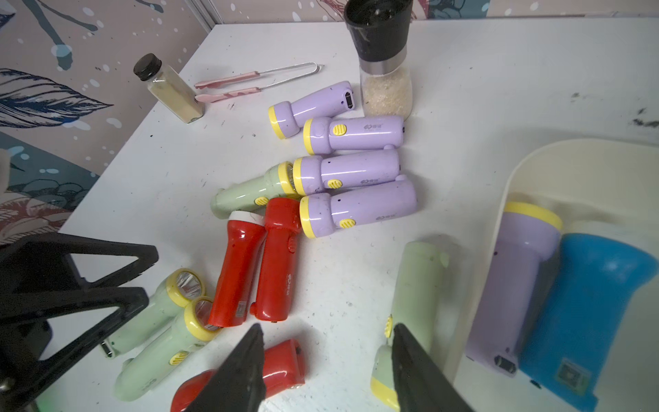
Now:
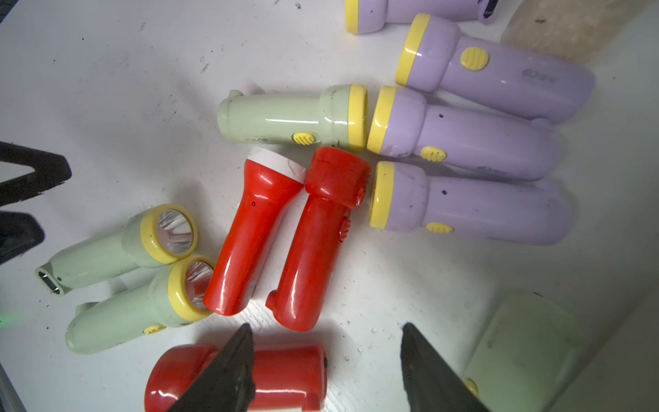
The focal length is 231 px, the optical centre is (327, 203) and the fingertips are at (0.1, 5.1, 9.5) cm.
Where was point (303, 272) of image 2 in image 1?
[270, 277]
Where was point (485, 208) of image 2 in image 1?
[363, 200]
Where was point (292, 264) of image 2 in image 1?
[263, 276]
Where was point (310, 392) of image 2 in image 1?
[289, 372]
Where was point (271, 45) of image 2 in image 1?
[240, 159]
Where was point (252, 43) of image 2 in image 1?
[230, 162]
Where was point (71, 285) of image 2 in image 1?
[120, 348]
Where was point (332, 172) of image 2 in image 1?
[277, 211]
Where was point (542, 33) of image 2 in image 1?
[371, 107]
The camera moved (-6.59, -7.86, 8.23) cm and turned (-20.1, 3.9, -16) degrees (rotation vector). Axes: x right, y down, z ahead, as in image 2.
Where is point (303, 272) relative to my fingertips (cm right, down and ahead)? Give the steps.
Match in image 1: (270, 277)
Lens distortion: small
Without the rotation = (270, 277) rotated by (20.1, -3.9, 16) degrees = (249, 175)
Disparity in y = 175 - 272 = -97 px
Pixels from centre = 175 - 203 = -28 px
Depth = (focal length * move down - pixels from centre * move ahead) / disparity = (231 * (-7.86) - (-28) * 8.23) / (-97) = (-1815.66 - (-230.44)) / (-97) = -1585.22 / (-97) = 16.3 cm
Right of the camera ≈ -1.7 cm
Down from the camera ≈ 4.6 cm
From the fingertips = (right, down, depth) - fingertips = (-1.7, 4.6, 16.3) - (0.1, 5.1, 9.5) = (-1.8, -0.5, 6.8) cm
Would the fingertips close on that exact spot? no
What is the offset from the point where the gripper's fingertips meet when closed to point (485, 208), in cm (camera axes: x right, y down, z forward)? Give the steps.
Match in image 1: (363, 200)
Lens distortion: small
Without the rotation = (363, 200) rotated by (20.1, -3.9, 16) degrees = (360, 125)
Disparity in x = 360 - 485 = -125 px
Pixels from centre = 360 - 327 = 33 px
Depth = (focal length * move right - pixels from centre * move ahead) / disparity = (231 * (-6.59) - 33 * 8.23) / (-125) = (-1522.29 - 271.59) / (-125) = -1793.88 / (-125) = 14.4 cm
Right of the camera = (x - centre x) * depth / focal length = (485 - 327) * 14.4 / 231 = 9.8 cm
Down from the camera = (y - centre y) * depth / focal length = (208 - 203) * 14.4 / 231 = 0.3 cm
From the fingertips = (right, down, depth) - fingertips = (9.8, 0.3, 14.4) - (0.1, 5.1, 9.5) = (9.7, -4.8, 4.9) cm
Would the fingertips close on that exact spot? no
